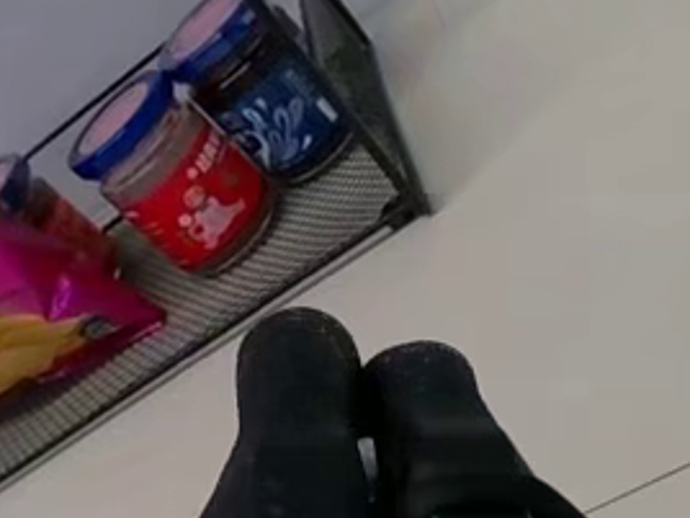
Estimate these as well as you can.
How much is the width of the jam jar at (189, 189)? -> roughly 55 millimetres
How far is the jam jar at (189, 189) from where the picture was taken? -> roughly 433 millimetres
What's the physical length of the jam jar at (189, 189)? -> roughly 90 millimetres
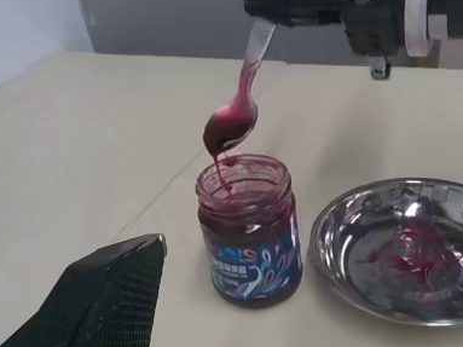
How far is the round steel dish from where the picture was taken? -> roughly 316 millimetres
